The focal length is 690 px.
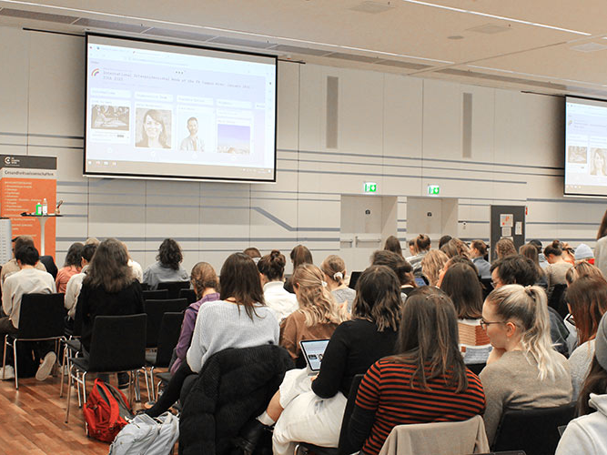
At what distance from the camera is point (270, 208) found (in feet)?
44.3

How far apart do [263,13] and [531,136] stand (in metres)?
9.03

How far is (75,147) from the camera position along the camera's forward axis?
11513 millimetres

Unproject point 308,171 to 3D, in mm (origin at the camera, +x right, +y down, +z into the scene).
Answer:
(91, -1133, 13874)

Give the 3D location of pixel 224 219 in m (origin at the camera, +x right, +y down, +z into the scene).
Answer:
(-1.51, -0.15, 12.99)

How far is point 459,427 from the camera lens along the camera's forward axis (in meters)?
2.49

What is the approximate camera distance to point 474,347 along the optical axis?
4.06 meters

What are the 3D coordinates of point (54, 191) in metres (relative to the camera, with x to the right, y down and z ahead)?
(-3.62, -0.52, 9.85)

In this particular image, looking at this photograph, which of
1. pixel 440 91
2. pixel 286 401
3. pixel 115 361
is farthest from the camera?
pixel 440 91

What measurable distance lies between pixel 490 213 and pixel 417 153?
2.32m

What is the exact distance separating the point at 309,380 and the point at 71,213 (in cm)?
907

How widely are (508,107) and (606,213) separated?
34.6 ft

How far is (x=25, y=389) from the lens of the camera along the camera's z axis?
6.31 meters

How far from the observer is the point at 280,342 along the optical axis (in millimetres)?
4228

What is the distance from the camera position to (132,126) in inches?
452

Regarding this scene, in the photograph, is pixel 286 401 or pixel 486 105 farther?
pixel 486 105

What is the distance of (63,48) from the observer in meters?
11.3

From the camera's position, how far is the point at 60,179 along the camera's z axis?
11375mm

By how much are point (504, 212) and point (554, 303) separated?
937cm

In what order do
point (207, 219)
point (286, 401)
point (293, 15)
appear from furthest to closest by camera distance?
point (207, 219) > point (293, 15) > point (286, 401)

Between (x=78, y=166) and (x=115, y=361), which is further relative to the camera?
(x=78, y=166)

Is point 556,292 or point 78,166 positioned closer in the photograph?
point 556,292

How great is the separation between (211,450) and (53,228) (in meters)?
7.13
